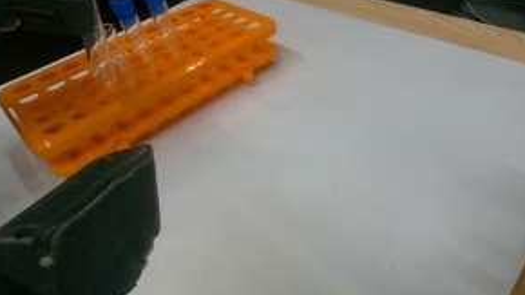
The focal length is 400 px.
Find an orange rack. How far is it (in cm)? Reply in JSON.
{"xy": [78, 120], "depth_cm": 30.6}
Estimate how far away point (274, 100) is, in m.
0.38
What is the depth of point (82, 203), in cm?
6.3
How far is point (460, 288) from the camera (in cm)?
22.2
